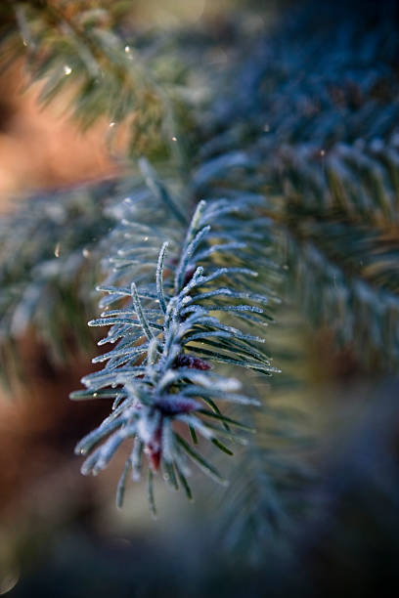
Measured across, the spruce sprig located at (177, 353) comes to 4.3 centimeters.
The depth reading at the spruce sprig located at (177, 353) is 13.6 centimeters.
